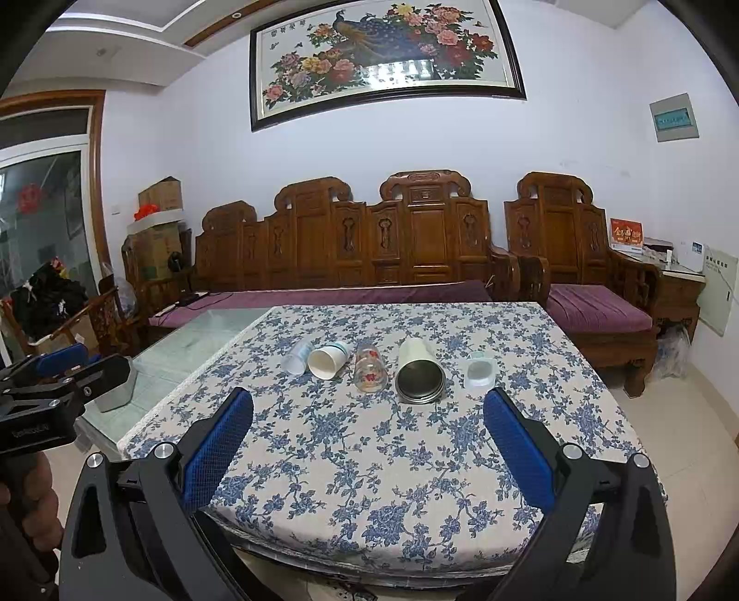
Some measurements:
camera depth of the spot at 402,103: 1.37 meters
line length the spot at 364,77 to the spot at 586,150: 1.48 meters
the spot at 353,164 observed depth: 1.58 meters
line length the spot at 268,221 to the spot at 453,161: 1.25 meters
nearer the camera, the spot at 586,150 or the spot at 560,381: The spot at 560,381
sensor-to-spot at 453,161 distance: 1.43 meters
lens-to-spot at 268,221 distance: 1.78 meters
camera range to the spot at 364,77: 1.34 meters
